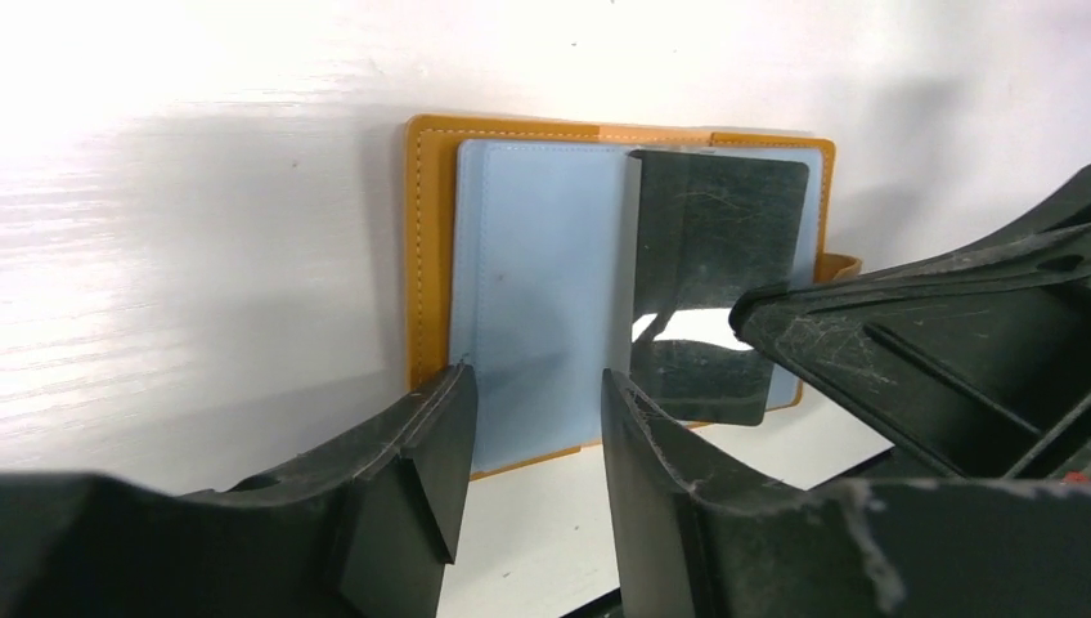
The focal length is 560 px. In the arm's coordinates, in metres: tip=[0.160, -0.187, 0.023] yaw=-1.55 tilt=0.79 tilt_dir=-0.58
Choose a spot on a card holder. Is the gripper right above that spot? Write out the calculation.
Card holder: at (540, 309)
Going straight down, the gripper lands at: (512, 361)
Gap right in the picture ~ 0.009 m
Gap up in the picture ~ 0.015 m
Picture right, in the arm's axes = (cos(yaw), sin(yaw)) = (cos(-1.55), sin(-1.55)) = (0.021, -1.000)
Picture up, in the arm's axes = (-sin(yaw), cos(yaw)) = (1.000, 0.021)
Move = gap right * picture right + gap up * picture up = 0.009 * (0.021, -1.000) + 0.015 * (1.000, 0.021) = (0.015, -0.009) m
New position = tip + move = (0.160, -0.187) + (0.015, -0.009) = (0.175, -0.196) m
Length of the move = sqrt(0.015**2 + (-0.009)**2) = 0.017 m
Lined up (within 0.02 m)? 0.017 < 0.02, so yes
